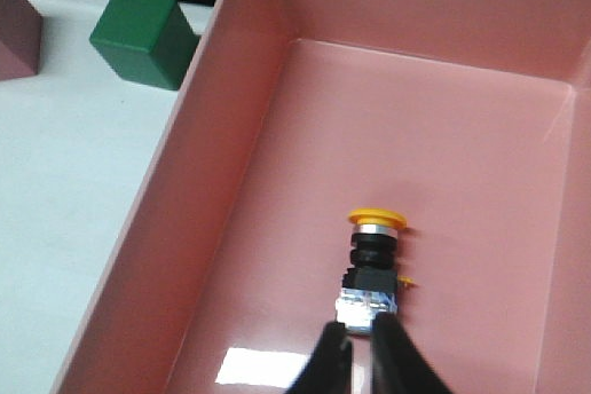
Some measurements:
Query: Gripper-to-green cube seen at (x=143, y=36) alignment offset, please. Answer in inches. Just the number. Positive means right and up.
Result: -5.7, 1.8
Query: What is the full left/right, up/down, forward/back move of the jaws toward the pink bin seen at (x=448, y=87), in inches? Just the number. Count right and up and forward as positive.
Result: 2.5, 0.4, 12.3
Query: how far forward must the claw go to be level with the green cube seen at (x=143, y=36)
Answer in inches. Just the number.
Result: 11.8
